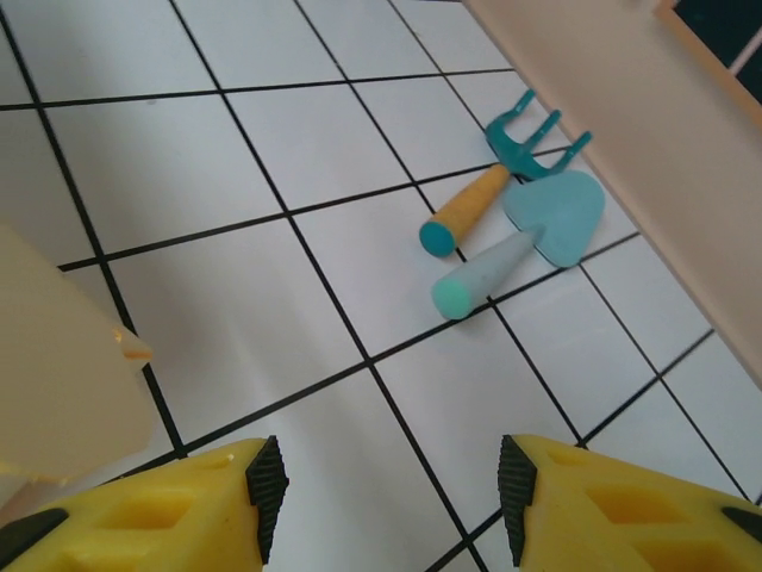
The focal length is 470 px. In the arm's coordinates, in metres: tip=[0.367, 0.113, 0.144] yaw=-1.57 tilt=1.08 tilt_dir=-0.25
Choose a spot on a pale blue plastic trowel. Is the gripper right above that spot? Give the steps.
Pale blue plastic trowel: pixel (556, 209)
Going straight down, the gripper lands at: (258, 529)
Error right in the picture ≈ 0.192 m
Error up in the picture ≈ 0.220 m
Picture right, in the arm's axes = (cos(yaw), sin(yaw)) = (cos(-1.57), sin(-1.57)) = (0.001, -1.000)
Picture up, in the arm's axes = (-sin(yaw), cos(yaw)) = (1.000, 0.001)
Move = error right * picture right + error up * picture up = 0.192 * (0.001, -1.000) + 0.220 * (1.000, 0.001) = (0.220, -0.192) m
Target = tip + move = (0.367, 0.113) + (0.220, -0.192) = (0.587, -0.079) m
Length of the move = sqrt(0.220^2 + (-0.192)^2) = 0.292 m
Lined up (within 0.02 m)? 0.292 >= 0.02, so no
